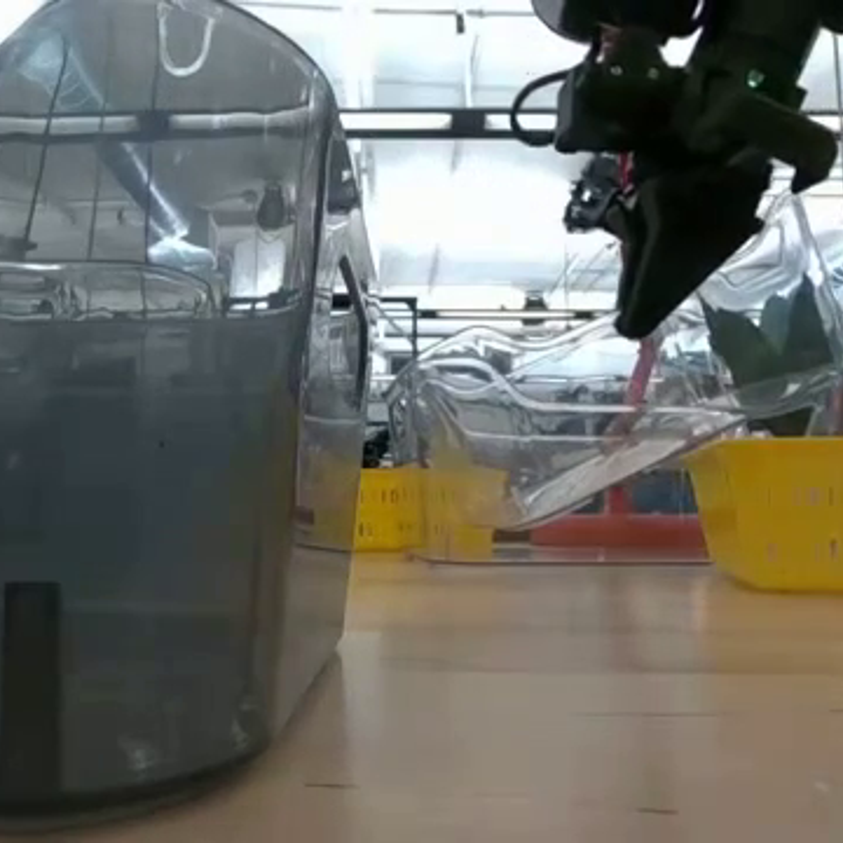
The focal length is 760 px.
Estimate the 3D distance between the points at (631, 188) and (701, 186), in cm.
7.7
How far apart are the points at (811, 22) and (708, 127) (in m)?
0.13
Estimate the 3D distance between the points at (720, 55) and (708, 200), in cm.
8.2
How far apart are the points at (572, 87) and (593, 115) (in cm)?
2.0
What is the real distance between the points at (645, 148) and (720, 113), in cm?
10.9
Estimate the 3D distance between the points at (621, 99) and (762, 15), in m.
0.08
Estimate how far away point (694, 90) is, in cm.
38.2
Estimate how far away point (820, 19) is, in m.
0.39
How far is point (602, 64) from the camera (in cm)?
36.8
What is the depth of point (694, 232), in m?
0.39
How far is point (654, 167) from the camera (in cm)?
42.5
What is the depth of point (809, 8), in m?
0.38
